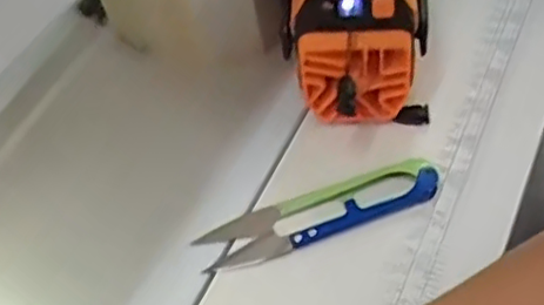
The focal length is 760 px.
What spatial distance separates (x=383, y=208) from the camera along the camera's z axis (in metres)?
0.372

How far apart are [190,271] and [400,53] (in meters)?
0.145

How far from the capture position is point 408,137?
402 mm

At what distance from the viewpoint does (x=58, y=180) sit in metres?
0.408

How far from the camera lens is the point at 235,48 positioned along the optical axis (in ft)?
1.384

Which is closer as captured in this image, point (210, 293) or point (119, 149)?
point (210, 293)

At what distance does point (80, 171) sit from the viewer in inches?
16.29

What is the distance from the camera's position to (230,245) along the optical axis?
1.216 ft

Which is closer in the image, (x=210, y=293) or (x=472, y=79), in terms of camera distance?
(x=210, y=293)

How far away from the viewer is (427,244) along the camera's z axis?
36.1cm

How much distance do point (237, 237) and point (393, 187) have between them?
0.080 metres

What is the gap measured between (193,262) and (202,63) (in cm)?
11.6

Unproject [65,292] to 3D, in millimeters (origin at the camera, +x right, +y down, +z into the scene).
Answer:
(-97, 66, 369)

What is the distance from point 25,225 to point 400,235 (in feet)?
0.613

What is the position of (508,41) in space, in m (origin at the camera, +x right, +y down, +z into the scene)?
(0.137, -0.064, 0.432)

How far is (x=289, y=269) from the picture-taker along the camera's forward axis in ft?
1.169

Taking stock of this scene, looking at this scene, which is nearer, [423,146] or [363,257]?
[363,257]

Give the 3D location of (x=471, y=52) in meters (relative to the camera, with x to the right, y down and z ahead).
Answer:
(0.117, -0.059, 0.437)

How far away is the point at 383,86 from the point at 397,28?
39 millimetres

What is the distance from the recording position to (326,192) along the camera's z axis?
37.6 cm

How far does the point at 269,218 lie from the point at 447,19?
0.164 metres
